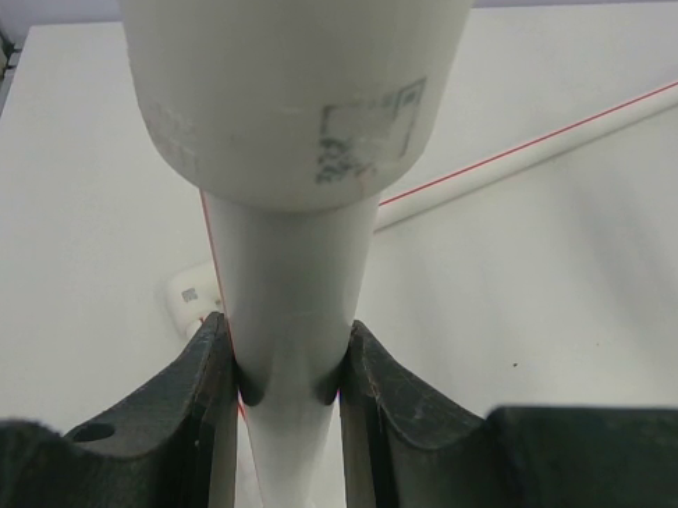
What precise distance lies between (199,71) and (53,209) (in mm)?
472

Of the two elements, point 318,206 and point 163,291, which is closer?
point 318,206

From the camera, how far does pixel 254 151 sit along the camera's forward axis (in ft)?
0.210

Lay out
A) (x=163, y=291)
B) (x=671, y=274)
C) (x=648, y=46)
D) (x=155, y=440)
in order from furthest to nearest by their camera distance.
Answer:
(x=648, y=46) > (x=671, y=274) > (x=163, y=291) > (x=155, y=440)

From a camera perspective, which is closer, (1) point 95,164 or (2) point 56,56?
(1) point 95,164

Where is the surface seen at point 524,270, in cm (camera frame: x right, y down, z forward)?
(15.3, 1.4, 46.1)

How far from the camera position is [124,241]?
45.3 cm

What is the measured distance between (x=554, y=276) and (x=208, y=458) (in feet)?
1.412

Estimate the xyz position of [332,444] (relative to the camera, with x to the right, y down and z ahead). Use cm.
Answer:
(-0.5, 13.2, 37.7)

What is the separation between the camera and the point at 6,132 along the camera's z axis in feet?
1.681

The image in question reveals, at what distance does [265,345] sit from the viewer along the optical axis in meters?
0.108

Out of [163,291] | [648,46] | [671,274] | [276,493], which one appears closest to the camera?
[276,493]

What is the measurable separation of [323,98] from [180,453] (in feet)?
0.145

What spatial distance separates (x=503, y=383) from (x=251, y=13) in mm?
396

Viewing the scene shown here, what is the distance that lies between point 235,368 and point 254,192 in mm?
52

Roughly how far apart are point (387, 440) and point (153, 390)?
0.044 m

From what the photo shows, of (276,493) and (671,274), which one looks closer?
(276,493)

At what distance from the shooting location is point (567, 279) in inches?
18.10

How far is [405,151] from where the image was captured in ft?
0.228

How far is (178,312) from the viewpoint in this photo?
398mm

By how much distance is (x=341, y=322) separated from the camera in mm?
107

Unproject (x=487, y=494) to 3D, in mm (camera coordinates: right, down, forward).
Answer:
(11, 18, 40)

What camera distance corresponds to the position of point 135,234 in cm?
45.7
